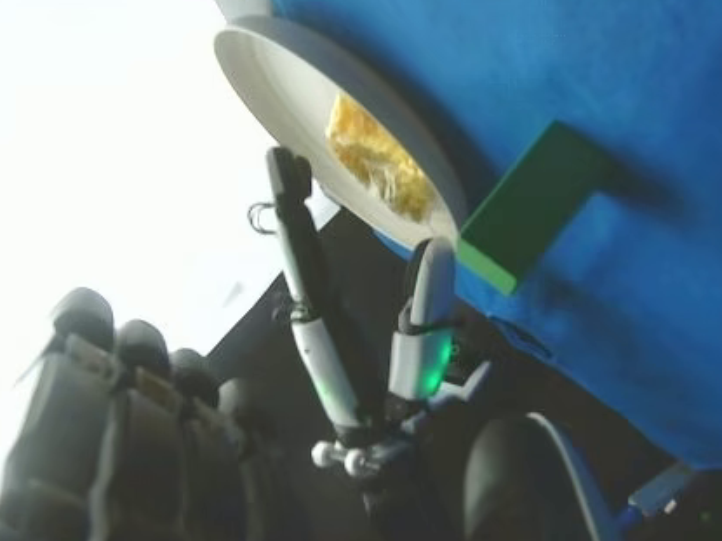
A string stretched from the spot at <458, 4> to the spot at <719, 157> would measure 9.9 centimeters.
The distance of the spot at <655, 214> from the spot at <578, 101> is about 5.7 centimeters.
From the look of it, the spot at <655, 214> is 23.2 centimeters from the camera.
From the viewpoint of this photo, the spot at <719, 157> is 18.3 centimeters away.
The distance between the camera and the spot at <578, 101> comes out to 21.1 centimeters.
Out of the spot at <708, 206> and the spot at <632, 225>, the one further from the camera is the spot at <632, 225>.
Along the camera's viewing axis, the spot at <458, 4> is 21.4 centimeters out.
